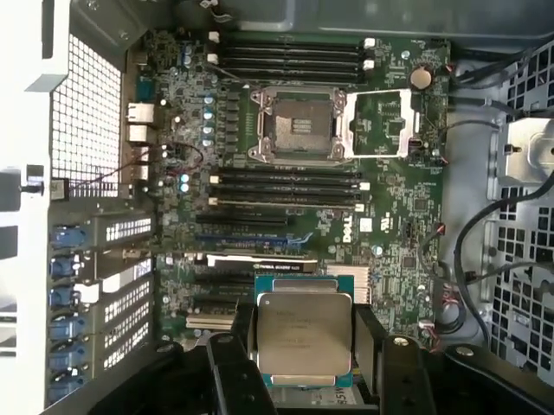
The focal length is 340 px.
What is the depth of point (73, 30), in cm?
22.9
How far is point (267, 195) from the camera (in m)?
0.337
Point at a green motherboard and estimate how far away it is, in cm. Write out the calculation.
Location: (303, 163)
Endpoints: (159, 185), (441, 191)
Size in pixels = √((441 - 159)² + (191 - 185)²) = 282 px
Actual size ≈ 27.9 cm
Depth = focal length · actual size / size in pixels = 340 · 27.9 / 282 = 33.6 cm
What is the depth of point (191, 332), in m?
0.346
